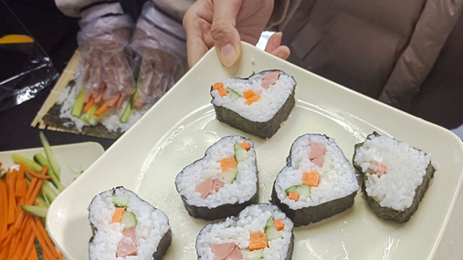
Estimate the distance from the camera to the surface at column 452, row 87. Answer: 0.707 m.
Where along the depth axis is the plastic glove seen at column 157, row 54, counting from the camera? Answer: 0.769 m.
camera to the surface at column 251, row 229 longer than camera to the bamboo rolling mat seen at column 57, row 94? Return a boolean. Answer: False
